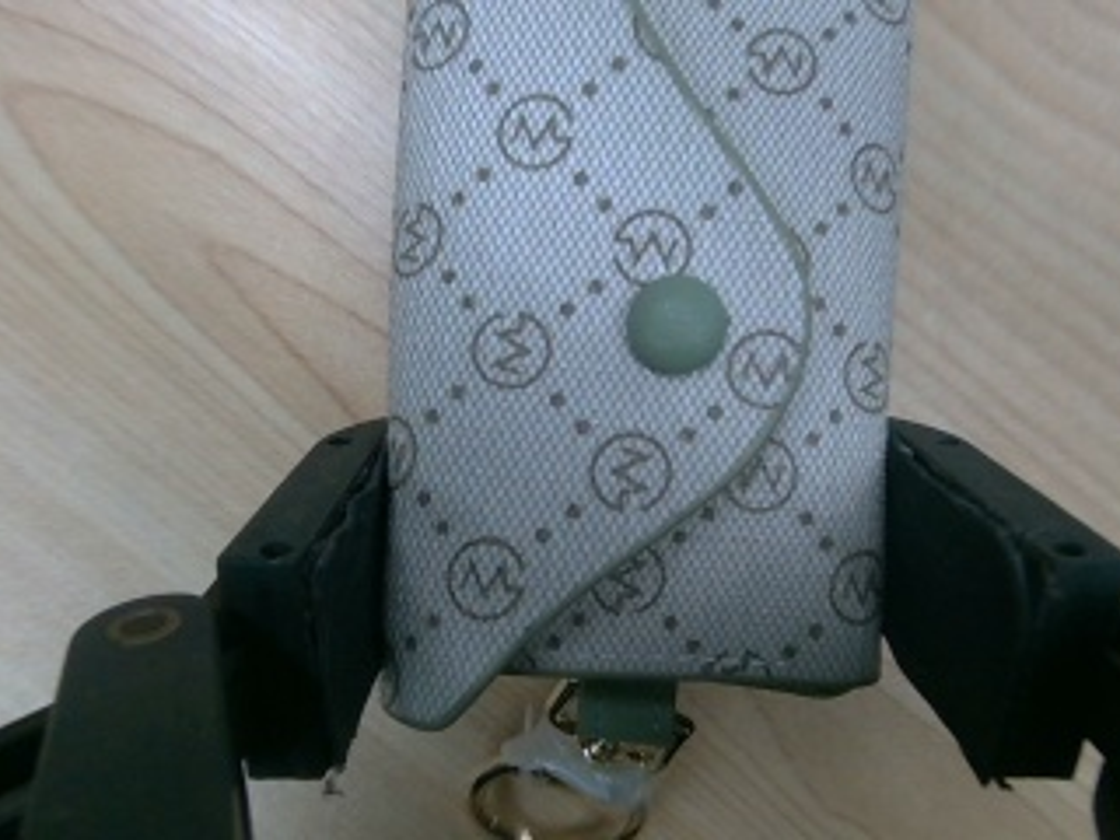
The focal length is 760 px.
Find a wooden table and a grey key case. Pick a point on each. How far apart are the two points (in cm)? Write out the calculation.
Wooden table: at (92, 264), depth ≈ 12.0 cm
Grey key case: at (642, 351), depth ≈ 7.7 cm
Gap in the image plane ≈ 8.5 cm
Depth gap = 12.0 − 7.7 = 4.3 cm
Total distance = √(gap in the image plane² + depth gap²) = √(8.5² + 4.3²) = 9.5 cm
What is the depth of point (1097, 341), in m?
0.13
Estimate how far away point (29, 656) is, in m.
0.12
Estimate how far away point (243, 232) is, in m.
0.12
